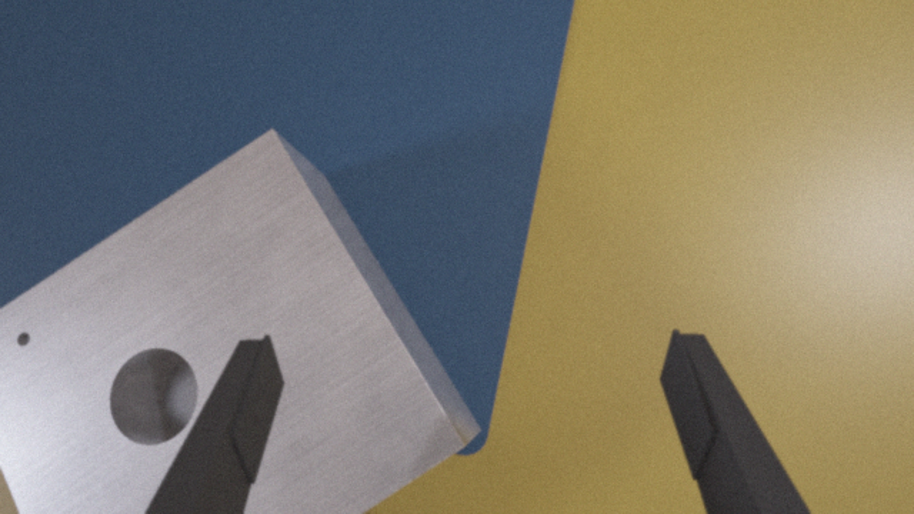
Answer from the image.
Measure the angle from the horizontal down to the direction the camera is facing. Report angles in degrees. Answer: 77°
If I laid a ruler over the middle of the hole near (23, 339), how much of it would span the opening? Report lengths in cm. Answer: 0.5 cm
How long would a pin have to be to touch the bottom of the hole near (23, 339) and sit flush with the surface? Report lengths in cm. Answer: 0.4 cm
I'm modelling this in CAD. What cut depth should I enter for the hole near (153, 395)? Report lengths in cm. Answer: 3.0 cm
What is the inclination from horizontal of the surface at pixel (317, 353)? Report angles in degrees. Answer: 0°
